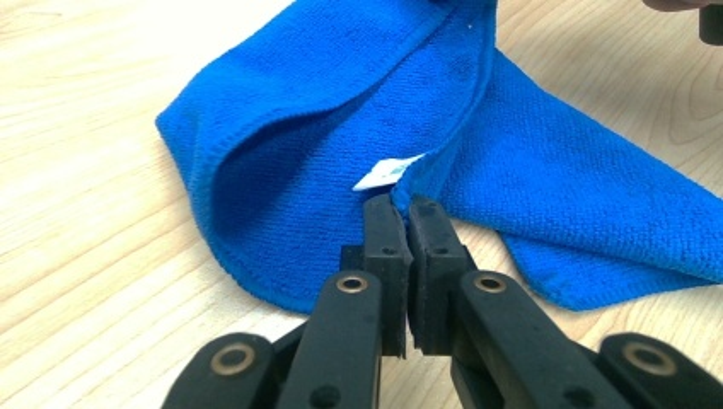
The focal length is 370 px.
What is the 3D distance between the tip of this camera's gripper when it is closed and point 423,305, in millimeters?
38

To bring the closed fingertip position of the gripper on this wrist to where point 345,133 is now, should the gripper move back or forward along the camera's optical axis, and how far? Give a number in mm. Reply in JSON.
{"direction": "forward", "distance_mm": 28}

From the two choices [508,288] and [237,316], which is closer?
[508,288]

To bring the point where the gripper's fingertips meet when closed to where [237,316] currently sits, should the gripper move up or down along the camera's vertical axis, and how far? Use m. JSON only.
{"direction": "down", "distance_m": 0.030}

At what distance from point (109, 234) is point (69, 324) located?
3.3 cm

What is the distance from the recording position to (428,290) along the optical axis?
7.8 cm

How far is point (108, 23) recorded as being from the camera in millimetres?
203

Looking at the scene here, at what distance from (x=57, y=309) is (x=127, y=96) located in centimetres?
10.2

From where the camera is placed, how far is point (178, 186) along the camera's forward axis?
14.9 centimetres

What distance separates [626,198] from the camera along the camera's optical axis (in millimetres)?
146

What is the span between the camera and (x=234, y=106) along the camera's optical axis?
0.118m

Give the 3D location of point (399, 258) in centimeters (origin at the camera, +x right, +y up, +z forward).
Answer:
(0.8, -1.1, 7.9)

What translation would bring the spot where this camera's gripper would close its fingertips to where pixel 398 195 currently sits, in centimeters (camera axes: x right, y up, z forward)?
(0.2, 1.0, 0.1)

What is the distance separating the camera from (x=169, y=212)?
14.3 cm

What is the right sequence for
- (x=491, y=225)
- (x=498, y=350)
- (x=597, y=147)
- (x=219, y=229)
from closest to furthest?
(x=498, y=350)
(x=219, y=229)
(x=491, y=225)
(x=597, y=147)

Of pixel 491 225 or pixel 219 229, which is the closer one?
pixel 219 229

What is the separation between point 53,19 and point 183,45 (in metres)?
0.074

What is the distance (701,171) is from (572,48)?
0.328 ft

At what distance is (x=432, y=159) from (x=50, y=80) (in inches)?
7.26

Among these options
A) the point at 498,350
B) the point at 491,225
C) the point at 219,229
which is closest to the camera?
the point at 498,350

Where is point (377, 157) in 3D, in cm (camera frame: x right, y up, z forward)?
(0.6, 1.8, 14.1)

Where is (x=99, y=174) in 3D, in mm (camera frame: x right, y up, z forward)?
(-107, 12, 150)

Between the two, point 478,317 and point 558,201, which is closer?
point 478,317

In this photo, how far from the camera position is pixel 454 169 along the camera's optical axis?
150mm

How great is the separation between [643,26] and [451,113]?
19.3cm

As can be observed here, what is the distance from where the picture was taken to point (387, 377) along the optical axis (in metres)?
0.117

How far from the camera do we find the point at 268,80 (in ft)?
0.477
